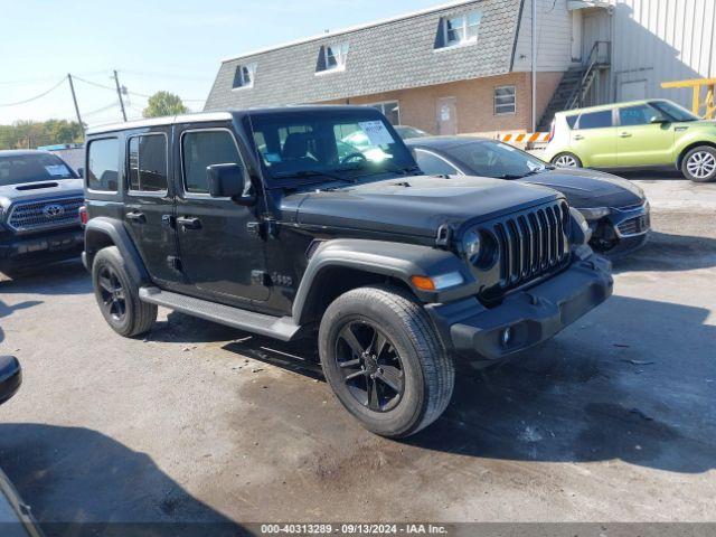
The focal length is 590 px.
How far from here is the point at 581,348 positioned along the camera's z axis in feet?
15.2

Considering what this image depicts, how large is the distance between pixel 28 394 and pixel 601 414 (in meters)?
4.27

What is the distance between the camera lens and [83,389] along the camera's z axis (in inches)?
184

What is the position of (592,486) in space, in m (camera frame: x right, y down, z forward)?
(1.19, 1.11, 2.98)

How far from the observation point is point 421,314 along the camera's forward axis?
3225 mm

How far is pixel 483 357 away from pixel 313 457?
118cm

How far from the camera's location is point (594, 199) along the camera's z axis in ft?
21.2

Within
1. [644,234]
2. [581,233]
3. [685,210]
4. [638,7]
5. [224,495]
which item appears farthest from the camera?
[638,7]

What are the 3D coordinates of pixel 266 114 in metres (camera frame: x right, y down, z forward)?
(-0.66, -1.12, 4.27)

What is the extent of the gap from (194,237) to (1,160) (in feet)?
21.0

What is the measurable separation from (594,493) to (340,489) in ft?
4.24

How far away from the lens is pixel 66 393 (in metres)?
4.63

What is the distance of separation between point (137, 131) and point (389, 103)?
2139 cm

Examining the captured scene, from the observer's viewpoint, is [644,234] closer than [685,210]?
Yes

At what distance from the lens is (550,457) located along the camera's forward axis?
3260mm

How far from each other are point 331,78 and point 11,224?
19.7 meters

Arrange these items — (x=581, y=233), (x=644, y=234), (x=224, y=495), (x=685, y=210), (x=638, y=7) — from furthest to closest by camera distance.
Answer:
1. (x=638, y=7)
2. (x=685, y=210)
3. (x=644, y=234)
4. (x=581, y=233)
5. (x=224, y=495)

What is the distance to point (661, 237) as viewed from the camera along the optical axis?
25.6ft

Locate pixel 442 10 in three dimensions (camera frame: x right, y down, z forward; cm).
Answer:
(321, -981, 2230)

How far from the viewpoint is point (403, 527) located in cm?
281

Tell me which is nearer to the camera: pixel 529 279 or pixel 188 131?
pixel 529 279

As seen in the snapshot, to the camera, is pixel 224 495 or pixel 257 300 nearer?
pixel 224 495

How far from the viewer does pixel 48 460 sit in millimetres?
3674
